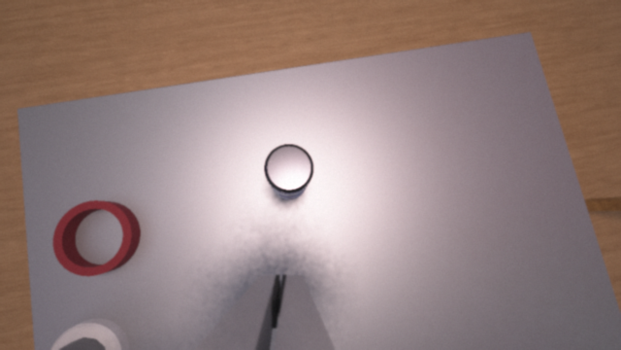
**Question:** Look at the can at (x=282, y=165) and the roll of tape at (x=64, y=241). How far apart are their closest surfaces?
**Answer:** Approximately 19.4 centimetres

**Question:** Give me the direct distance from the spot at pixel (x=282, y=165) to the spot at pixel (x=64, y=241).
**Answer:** Approximately 32.2 centimetres

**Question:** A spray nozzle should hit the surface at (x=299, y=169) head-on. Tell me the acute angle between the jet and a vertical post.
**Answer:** Approximately 0 degrees

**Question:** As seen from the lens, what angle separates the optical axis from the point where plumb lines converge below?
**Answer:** Approximately 9 degrees

